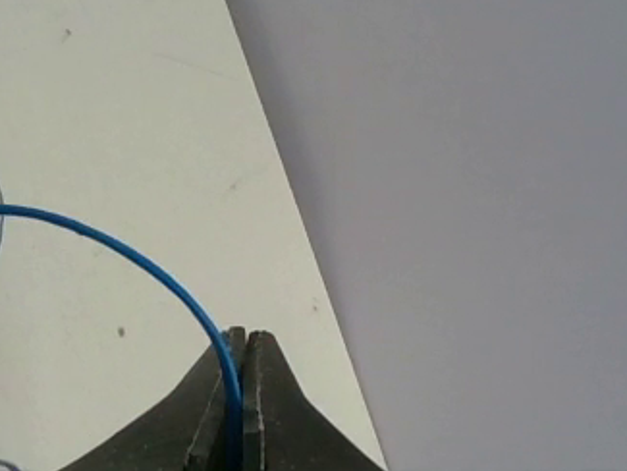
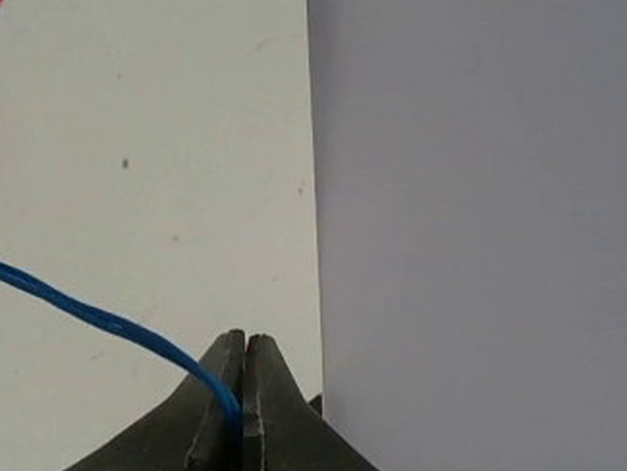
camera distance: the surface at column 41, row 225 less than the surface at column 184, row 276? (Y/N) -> Y.
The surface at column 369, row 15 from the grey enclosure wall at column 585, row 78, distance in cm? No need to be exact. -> Approx. 18 centimetres.
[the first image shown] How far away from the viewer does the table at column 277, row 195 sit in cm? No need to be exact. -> Approx. 65 centimetres.
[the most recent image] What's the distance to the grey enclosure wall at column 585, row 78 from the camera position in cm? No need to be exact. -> Approx. 54 centimetres.
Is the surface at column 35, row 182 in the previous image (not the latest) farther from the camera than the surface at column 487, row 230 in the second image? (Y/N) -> N.
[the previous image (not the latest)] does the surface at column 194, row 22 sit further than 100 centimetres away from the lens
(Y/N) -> N.
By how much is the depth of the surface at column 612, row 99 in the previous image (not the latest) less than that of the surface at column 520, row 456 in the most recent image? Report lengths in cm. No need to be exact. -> 15 centimetres.
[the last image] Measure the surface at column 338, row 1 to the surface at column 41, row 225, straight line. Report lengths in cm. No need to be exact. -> Approx. 32 centimetres.
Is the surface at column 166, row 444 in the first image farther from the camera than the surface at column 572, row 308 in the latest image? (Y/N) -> N.
